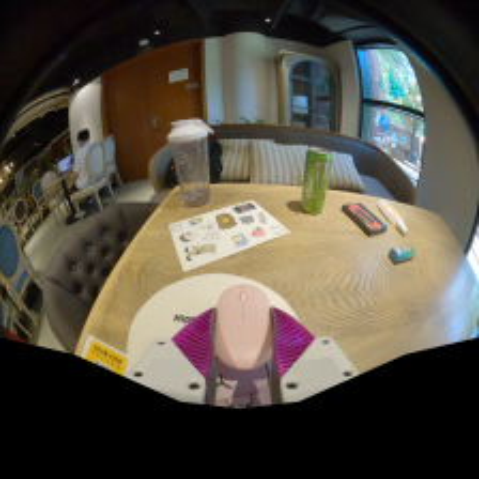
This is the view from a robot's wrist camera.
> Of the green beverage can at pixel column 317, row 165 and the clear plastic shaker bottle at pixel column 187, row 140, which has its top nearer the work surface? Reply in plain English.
It's the green beverage can.
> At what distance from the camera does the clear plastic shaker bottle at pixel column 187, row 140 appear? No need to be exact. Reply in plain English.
Approximately 34 centimeters.
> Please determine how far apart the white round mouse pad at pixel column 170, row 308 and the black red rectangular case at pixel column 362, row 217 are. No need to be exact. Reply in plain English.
Around 45 centimeters, point to point.
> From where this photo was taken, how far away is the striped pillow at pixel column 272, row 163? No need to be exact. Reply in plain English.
The striped pillow at pixel column 272, row 163 sits about 107 centimeters away.
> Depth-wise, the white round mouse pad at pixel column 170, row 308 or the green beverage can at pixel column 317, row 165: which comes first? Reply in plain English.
The nearer one is the white round mouse pad.
